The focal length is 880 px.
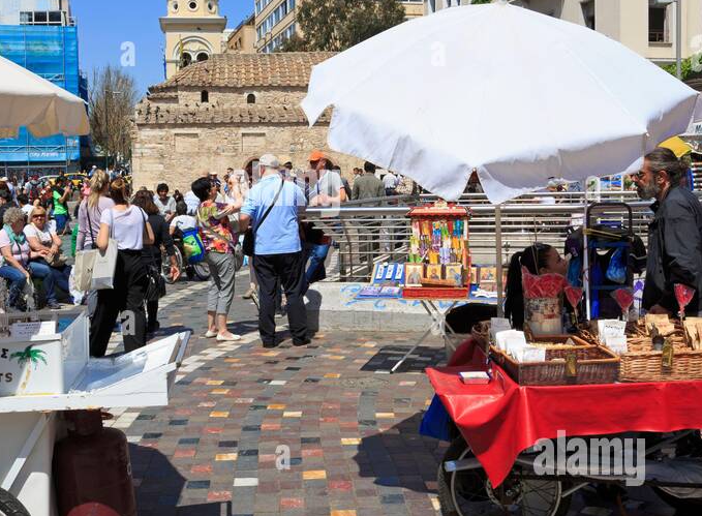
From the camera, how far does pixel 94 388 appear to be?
389cm

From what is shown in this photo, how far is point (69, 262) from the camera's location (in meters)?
14.2

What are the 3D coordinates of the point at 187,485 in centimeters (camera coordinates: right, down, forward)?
(-103, 143, 551)

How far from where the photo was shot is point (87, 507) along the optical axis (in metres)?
4.00

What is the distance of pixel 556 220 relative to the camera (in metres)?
10.2

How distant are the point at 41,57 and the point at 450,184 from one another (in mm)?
59787

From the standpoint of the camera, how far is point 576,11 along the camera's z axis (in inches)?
1524

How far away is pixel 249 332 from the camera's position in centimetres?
1059

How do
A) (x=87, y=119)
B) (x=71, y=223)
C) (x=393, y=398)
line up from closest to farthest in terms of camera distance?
(x=87, y=119) < (x=393, y=398) < (x=71, y=223)

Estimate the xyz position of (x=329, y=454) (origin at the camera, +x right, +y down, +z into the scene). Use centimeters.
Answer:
(-16, 134, 606)

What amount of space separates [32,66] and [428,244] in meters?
56.9

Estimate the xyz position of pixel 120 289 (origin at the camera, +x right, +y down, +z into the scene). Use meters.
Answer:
(-2.24, 0.30, 8.39)

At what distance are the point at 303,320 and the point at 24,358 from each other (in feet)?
19.3

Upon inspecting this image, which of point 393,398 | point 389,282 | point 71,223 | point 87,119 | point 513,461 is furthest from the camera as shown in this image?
point 71,223

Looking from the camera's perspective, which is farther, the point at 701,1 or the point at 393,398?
the point at 701,1

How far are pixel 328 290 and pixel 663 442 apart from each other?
6305 millimetres

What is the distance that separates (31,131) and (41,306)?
8.20 meters

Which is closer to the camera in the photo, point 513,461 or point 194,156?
point 513,461

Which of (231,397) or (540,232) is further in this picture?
(540,232)

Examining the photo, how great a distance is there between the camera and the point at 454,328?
595cm

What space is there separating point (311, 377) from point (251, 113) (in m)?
32.4

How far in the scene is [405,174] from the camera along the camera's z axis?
4.19 meters

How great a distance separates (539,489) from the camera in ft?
15.2
